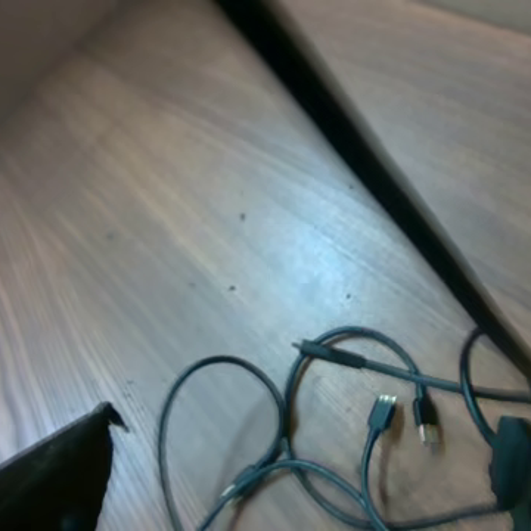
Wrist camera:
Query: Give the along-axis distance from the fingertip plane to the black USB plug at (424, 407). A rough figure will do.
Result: ~200 millimeters
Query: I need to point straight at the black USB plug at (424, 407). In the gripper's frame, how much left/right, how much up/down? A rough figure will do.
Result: right by 82 millimeters; down by 166 millimeters
